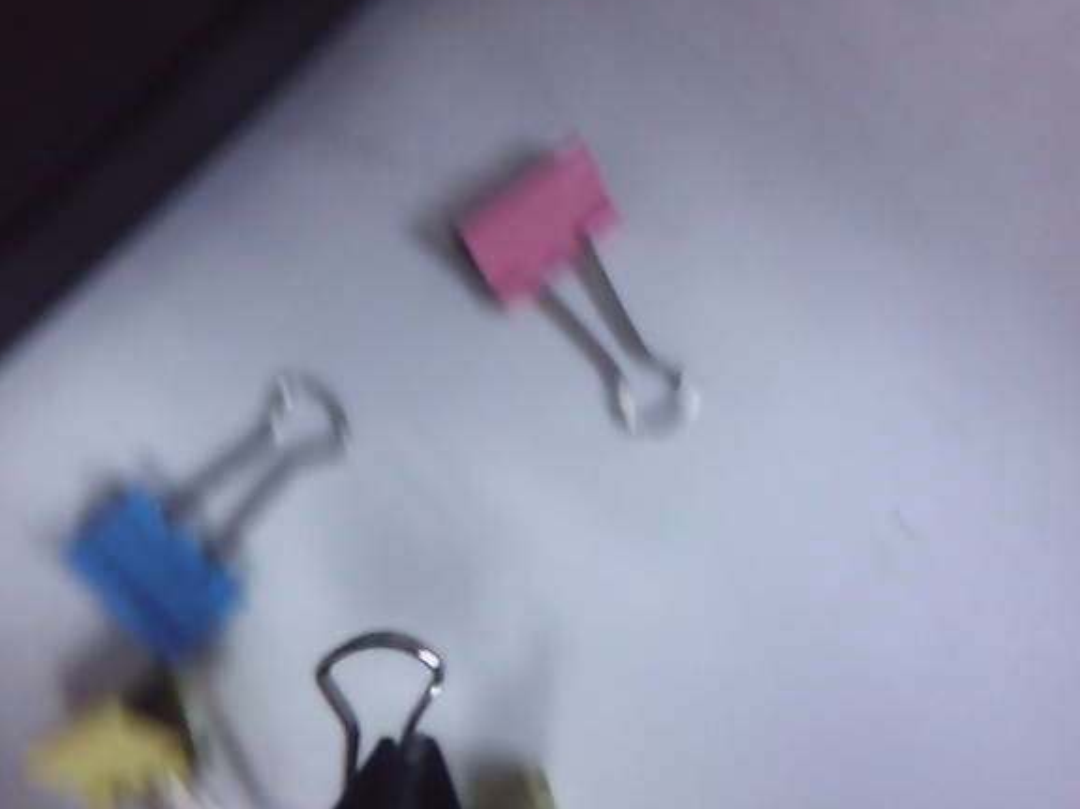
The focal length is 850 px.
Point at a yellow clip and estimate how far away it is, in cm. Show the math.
Pixel: (113, 757)
Opposite edges: (53, 786), (170, 727)
Apparent span = √((170 - 53)² + (786 - 727)²) = 131 px
Physical span ≈ 1.9 cm
Distance = focal length × physical span / apparent span = 850 × 1.9 / 131 = 12.3 cm
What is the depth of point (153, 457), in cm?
14.0
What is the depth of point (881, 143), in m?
0.15
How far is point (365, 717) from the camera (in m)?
0.14
